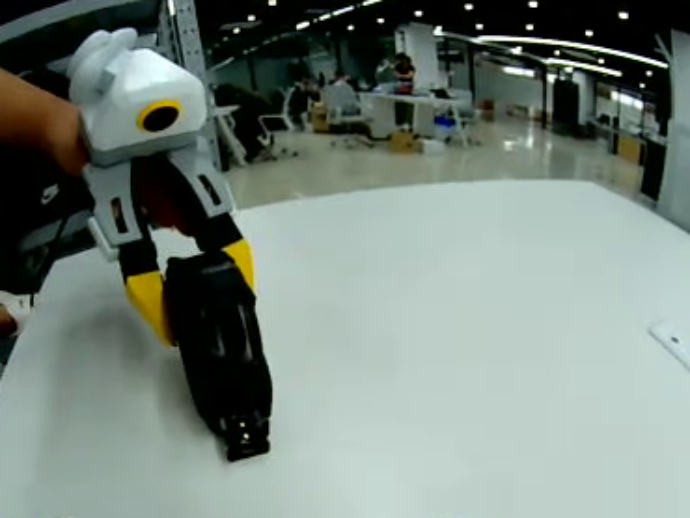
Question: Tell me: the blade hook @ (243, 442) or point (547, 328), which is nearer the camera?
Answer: blade hook @ (243, 442)

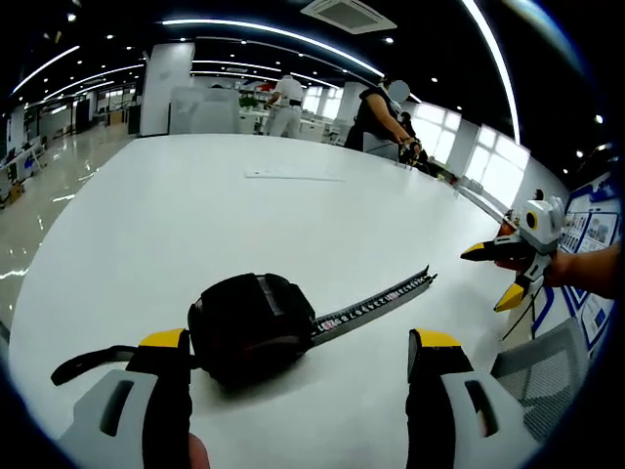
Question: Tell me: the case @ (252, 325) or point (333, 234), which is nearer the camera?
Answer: case @ (252, 325)

